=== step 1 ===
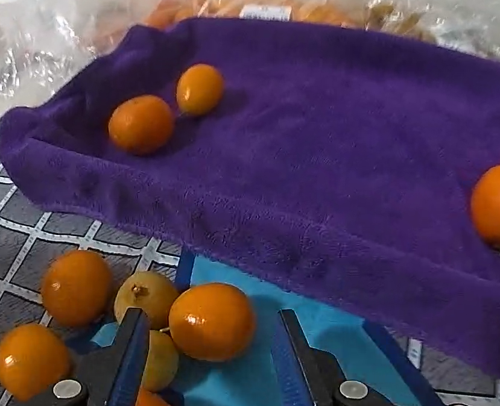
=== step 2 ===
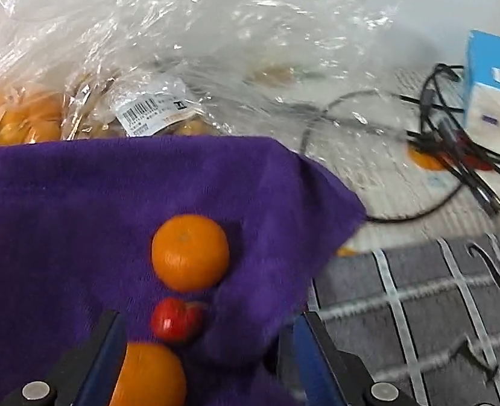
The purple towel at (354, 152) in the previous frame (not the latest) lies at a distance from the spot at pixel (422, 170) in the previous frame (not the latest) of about 41 millimeters.
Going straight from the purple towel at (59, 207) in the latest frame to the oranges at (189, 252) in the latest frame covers 115 millimeters.
